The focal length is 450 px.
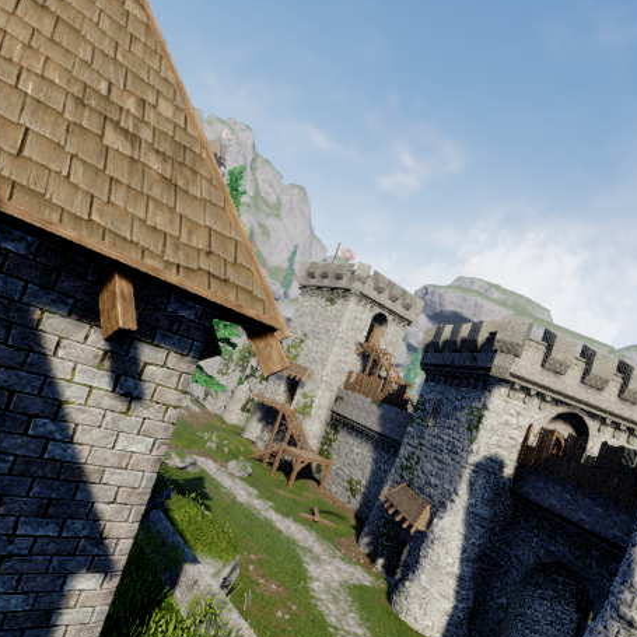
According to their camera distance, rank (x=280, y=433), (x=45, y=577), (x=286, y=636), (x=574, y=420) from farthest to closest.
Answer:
(x=280, y=433) → (x=574, y=420) → (x=286, y=636) → (x=45, y=577)

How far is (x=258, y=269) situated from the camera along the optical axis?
493cm

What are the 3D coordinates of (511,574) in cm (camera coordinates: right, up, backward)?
(992, -1322, -2174)

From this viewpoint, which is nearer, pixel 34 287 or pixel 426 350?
pixel 34 287

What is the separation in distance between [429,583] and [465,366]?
1242 cm

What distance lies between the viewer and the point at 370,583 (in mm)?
25586

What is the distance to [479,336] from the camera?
26.0 meters

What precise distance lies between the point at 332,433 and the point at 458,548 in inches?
990

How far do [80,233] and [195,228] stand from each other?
1.16m

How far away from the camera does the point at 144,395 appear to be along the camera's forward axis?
15.0 feet

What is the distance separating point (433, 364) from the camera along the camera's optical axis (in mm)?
31789

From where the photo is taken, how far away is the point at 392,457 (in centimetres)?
3685

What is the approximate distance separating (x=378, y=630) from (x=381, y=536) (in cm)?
967

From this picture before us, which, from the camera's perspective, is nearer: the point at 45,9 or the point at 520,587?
the point at 45,9

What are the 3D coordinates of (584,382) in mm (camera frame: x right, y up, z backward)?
(14460, -3615, -24112)

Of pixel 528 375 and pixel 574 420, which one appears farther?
pixel 574 420

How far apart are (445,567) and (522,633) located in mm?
4575

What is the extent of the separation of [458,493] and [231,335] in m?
16.1

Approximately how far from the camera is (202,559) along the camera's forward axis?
15016 millimetres

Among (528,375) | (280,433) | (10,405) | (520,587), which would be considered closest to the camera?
(10,405)

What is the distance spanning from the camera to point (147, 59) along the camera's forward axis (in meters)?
5.20

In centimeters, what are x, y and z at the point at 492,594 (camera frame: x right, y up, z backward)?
(924, -1474, -2242)

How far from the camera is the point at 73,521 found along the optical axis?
4.24m
